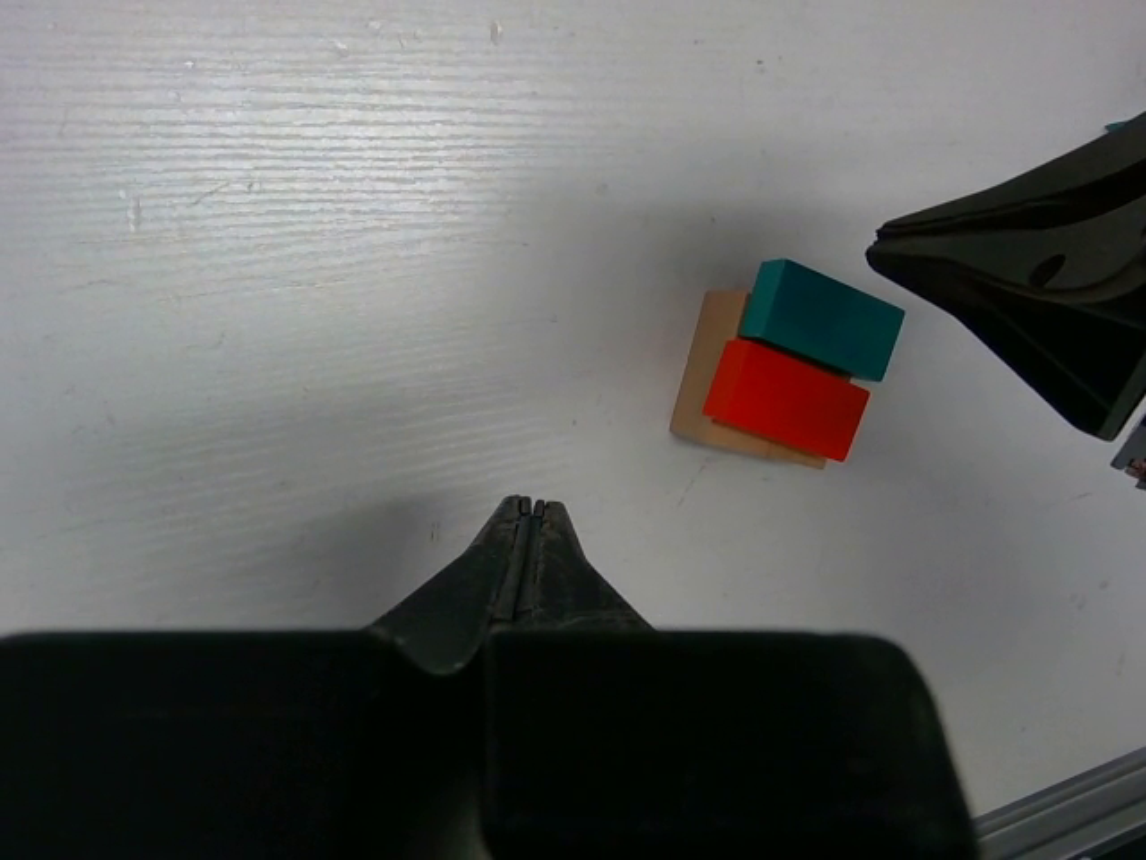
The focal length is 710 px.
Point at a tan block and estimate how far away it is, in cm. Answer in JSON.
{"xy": [722, 309], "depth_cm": 23.0}
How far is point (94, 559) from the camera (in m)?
0.196
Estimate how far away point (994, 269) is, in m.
0.157
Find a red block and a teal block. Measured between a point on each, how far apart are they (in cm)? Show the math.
Red block: at (770, 395), depth: about 21.5 cm
Teal block: at (801, 312), depth: about 21.3 cm
Offset across the image: about 2.6 cm
Depth offset = 21.5 - 21.3 = 0.2 cm
Distance = sqrt(offset across the image^2 + depth offset^2) = sqrt(2.6^2 + 0.2^2) = 2.6 cm
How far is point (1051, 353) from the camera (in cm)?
17.4
